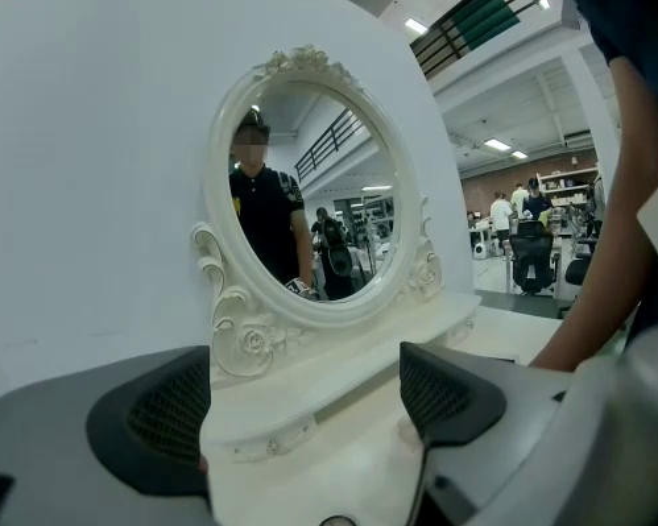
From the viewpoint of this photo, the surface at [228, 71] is 30.1 cm away.
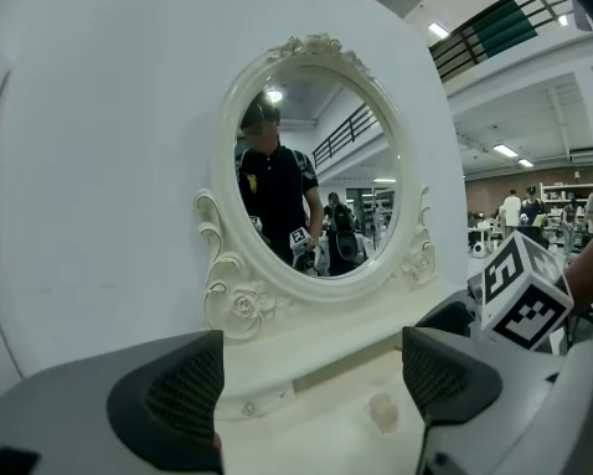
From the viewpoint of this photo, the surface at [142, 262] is 33.5 cm away.
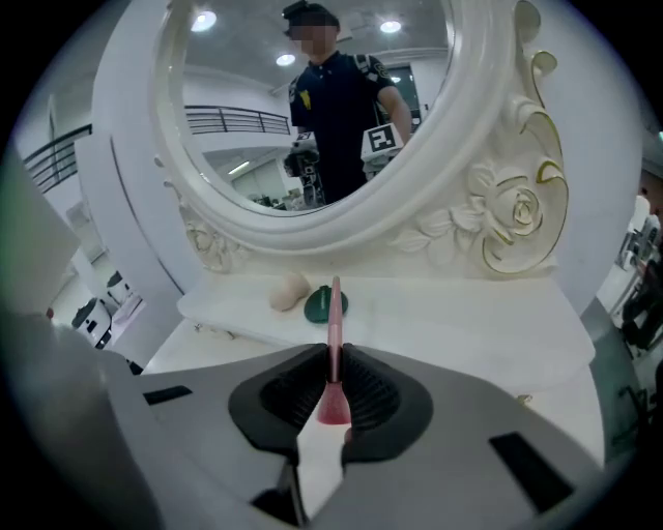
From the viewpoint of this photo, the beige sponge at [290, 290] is 19.1 cm away.
